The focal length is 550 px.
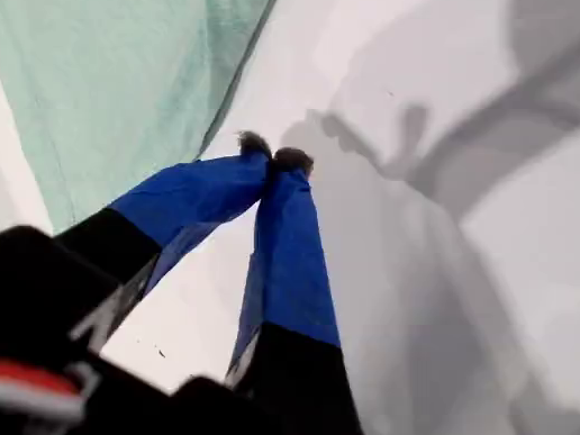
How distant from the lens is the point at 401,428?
23.9 cm

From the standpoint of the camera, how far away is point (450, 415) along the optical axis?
0.731ft

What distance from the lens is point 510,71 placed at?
0.587 ft

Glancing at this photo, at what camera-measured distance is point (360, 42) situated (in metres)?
0.21

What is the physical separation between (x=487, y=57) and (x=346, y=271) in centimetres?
10.1

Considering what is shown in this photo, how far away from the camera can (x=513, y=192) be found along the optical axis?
189 mm

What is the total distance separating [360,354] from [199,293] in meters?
0.09

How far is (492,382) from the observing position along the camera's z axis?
210mm

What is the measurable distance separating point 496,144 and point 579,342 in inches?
2.80

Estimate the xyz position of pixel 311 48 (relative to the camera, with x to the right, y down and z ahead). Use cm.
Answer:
(0.9, -6.7, 21.9)

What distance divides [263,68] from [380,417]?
0.525 feet

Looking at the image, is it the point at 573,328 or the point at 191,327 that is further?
the point at 191,327

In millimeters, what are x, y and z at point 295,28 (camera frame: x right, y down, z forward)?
(2, -76, 221)

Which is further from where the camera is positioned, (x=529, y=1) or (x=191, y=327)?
(x=191, y=327)

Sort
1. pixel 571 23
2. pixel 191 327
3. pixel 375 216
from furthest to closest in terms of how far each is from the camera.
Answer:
pixel 191 327 > pixel 375 216 > pixel 571 23

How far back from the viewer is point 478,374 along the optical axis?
0.21 m

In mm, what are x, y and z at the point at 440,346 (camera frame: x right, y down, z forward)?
(58, 51, 219)

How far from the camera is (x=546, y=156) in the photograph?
0.592 ft

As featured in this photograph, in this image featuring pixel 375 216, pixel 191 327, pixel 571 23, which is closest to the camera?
pixel 571 23

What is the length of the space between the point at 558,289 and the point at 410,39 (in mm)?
98

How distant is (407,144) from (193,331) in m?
0.16

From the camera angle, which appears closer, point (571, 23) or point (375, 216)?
point (571, 23)

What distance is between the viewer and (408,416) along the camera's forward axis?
9.24 inches
